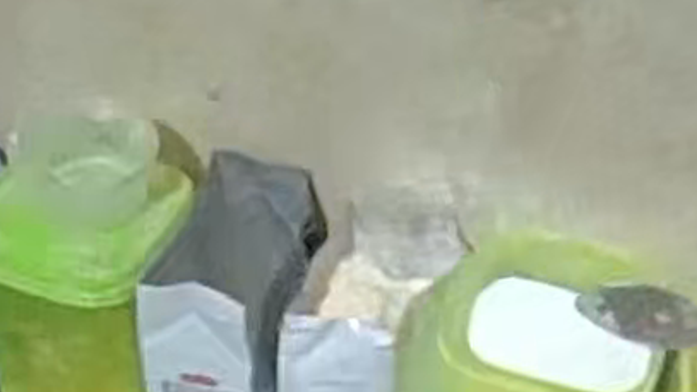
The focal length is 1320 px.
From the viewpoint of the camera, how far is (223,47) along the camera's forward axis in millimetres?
628

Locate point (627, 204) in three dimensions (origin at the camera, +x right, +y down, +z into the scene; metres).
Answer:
(0.128, 0.004, 0.607)

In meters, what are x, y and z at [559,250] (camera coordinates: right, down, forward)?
(0.100, 0.026, 0.625)

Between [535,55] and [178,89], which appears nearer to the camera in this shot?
[535,55]

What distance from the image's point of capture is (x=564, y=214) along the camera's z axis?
62.2 cm

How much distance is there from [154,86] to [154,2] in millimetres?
45

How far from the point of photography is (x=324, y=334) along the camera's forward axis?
0.588 meters

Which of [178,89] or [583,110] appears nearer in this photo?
[583,110]

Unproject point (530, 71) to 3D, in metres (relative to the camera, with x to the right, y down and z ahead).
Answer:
(0.080, -0.055, 0.582)

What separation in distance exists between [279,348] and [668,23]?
221 mm

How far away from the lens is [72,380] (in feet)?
2.117

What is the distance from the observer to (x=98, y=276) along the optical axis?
1.975ft

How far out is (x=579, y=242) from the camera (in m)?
0.623

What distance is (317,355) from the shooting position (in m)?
0.590

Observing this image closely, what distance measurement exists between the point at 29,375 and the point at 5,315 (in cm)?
4.1

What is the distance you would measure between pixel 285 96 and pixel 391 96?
0.175 feet

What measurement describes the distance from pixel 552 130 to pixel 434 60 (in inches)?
2.45

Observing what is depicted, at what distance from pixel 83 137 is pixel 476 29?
21.0 cm

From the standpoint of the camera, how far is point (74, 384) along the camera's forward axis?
64.6cm

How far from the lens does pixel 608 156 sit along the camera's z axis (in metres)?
0.595
